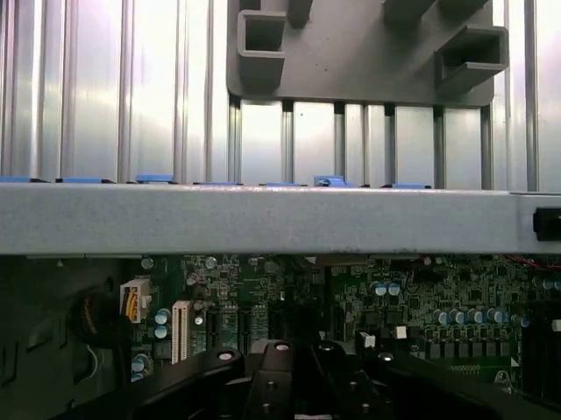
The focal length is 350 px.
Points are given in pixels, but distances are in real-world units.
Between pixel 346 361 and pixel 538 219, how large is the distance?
66 millimetres

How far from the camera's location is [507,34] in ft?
0.744

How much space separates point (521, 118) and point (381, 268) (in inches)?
6.81

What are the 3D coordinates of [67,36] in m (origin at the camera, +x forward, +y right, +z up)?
(0.246, -0.153, 0.129)

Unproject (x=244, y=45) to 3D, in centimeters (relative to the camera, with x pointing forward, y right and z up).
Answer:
(21.4, -2.2, 10.5)

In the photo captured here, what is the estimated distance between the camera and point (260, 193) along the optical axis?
0.279 feet

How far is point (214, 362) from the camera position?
97 millimetres

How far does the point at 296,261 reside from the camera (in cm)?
23.6

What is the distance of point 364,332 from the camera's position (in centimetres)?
23.7

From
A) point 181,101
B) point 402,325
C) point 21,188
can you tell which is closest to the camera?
point 21,188

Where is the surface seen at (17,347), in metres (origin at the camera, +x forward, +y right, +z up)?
(0.128, -0.098, -0.050)

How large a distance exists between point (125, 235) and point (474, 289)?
0.247 m

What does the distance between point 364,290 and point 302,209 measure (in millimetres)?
170

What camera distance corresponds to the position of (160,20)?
252 mm

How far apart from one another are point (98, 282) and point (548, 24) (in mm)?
388

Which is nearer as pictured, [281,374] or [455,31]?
[281,374]

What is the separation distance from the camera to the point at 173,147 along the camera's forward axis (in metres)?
0.250

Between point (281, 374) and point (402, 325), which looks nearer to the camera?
point (281, 374)

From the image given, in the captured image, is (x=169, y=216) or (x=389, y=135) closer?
(x=169, y=216)

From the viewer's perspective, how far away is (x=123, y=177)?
0.246m

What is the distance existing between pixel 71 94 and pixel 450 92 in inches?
11.07

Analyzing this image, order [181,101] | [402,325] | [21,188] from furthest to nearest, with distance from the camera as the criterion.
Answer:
[181,101] → [402,325] → [21,188]

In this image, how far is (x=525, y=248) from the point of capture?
0.091 m
